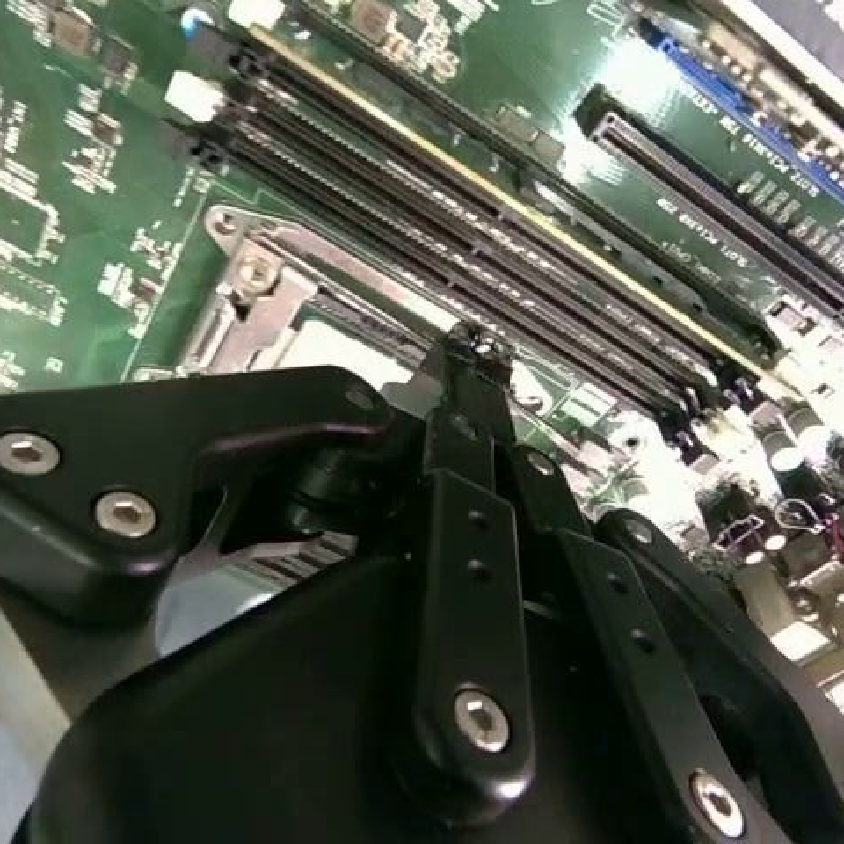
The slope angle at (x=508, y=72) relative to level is 3 deg.
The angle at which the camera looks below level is 54 deg.
